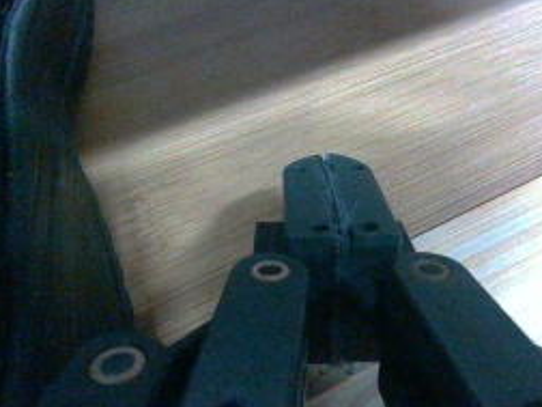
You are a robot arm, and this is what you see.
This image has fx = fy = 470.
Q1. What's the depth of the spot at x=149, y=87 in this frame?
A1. 5.6 inches

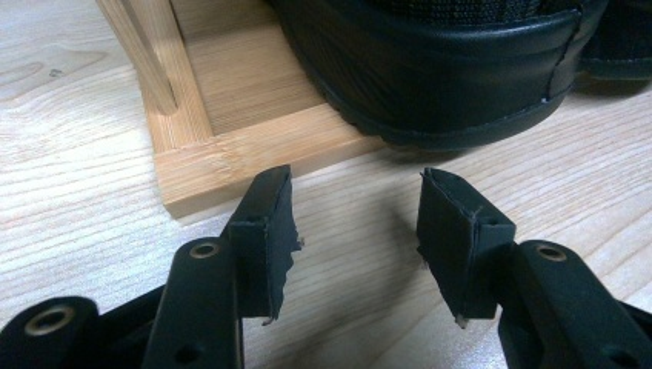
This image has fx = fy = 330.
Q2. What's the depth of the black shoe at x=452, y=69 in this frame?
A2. 3.2 inches

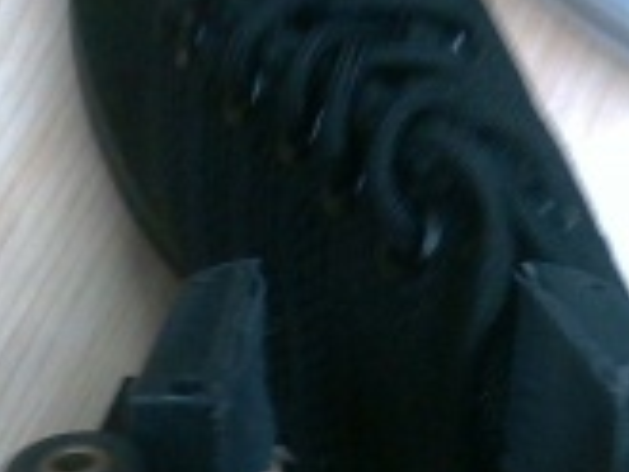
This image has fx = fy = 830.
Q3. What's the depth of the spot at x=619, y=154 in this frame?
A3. 9.1 inches

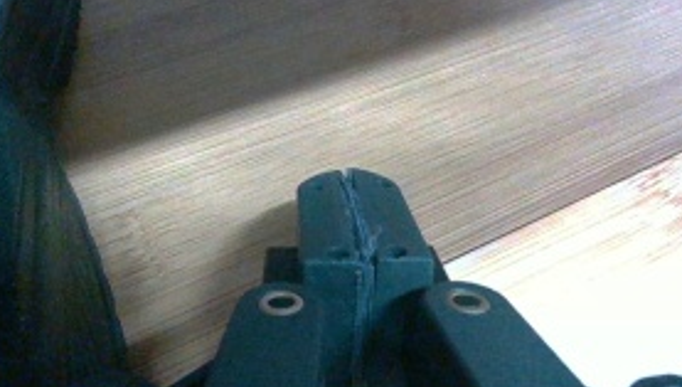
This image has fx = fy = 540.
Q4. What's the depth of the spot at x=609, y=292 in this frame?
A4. 4.7 inches

